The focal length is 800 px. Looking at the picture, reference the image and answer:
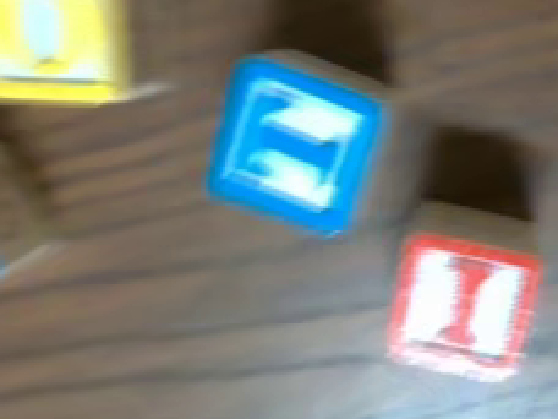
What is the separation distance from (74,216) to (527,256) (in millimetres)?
118

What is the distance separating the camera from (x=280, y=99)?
16.8cm

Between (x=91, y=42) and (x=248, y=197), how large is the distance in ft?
0.14

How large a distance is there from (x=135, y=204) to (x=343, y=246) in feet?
0.18

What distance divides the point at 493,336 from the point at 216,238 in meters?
0.08

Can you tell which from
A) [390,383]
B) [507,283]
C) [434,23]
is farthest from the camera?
[390,383]

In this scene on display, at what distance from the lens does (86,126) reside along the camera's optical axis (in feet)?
0.70

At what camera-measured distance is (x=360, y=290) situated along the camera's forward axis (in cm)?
20.6

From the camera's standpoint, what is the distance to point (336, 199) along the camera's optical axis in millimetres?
170

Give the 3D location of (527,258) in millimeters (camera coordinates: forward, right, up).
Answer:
(163, 53, -10)

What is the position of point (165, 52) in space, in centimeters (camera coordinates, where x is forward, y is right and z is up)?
(20.0, -2.5, 3.6)

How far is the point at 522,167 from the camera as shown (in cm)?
18.8

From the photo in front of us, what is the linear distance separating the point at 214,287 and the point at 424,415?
0.07 meters

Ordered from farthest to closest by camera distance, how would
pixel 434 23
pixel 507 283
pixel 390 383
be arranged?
pixel 390 383 > pixel 434 23 > pixel 507 283

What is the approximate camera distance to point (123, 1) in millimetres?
178

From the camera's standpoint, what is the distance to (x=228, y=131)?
0.17m

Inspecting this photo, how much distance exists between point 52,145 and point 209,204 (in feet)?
0.14

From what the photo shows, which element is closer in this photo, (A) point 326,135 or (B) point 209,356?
(A) point 326,135

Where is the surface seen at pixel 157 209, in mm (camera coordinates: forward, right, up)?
(214, -29, -1)

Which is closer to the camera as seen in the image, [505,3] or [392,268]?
[505,3]

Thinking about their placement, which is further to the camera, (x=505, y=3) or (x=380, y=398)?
(x=380, y=398)

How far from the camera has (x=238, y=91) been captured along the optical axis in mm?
170

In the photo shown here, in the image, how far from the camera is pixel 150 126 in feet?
0.69
